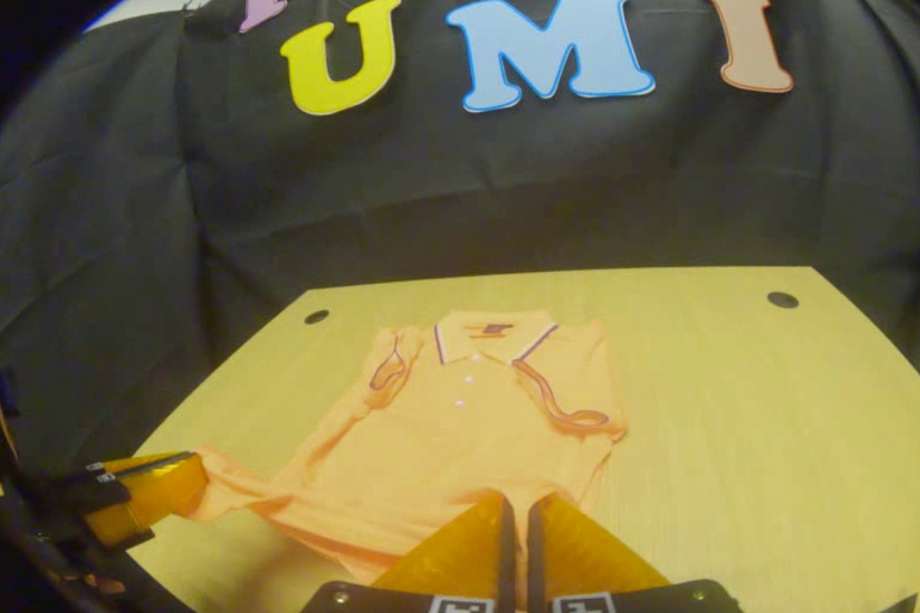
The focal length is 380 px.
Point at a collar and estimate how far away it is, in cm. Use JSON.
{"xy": [502, 336], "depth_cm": 50.3}
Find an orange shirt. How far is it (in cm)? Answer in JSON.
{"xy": [476, 410], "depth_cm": 39.2}
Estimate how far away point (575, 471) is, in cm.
30.7
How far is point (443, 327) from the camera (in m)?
0.54
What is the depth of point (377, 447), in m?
0.36
